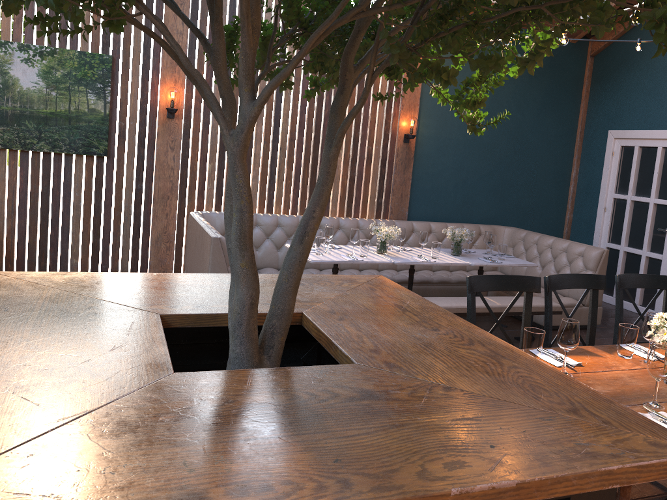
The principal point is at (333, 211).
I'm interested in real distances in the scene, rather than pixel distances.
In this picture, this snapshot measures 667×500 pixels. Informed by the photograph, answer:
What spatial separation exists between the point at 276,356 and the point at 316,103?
497 centimetres

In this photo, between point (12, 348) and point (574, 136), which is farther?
point (574, 136)

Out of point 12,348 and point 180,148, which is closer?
point 12,348

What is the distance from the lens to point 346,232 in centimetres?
657

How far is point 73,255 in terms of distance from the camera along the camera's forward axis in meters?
5.81

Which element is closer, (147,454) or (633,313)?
(147,454)

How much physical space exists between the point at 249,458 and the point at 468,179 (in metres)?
6.60

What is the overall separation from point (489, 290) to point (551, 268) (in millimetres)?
3712

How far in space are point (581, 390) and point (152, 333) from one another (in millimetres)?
1278

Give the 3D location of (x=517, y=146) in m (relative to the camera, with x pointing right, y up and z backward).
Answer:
(2.42, 0.86, -7.58)

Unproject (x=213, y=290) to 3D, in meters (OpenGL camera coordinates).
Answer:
(-0.49, -0.32, -2.35)

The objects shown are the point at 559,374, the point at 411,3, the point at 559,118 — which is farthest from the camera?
the point at 559,118

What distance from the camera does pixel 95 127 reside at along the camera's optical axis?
5662 millimetres

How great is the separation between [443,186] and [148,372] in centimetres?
612

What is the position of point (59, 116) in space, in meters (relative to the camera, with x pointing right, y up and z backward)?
(-2.63, 0.91, -5.53)

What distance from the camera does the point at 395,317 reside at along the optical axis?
2206 mm

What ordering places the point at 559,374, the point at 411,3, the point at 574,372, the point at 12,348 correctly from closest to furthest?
the point at 411,3, the point at 12,348, the point at 559,374, the point at 574,372

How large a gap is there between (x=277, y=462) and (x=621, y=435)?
84 centimetres

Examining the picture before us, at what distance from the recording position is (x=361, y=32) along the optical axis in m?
1.87

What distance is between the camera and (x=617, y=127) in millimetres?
7357

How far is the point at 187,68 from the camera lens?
1.57 m

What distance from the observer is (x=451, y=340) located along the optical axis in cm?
198

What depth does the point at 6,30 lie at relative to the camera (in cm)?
535
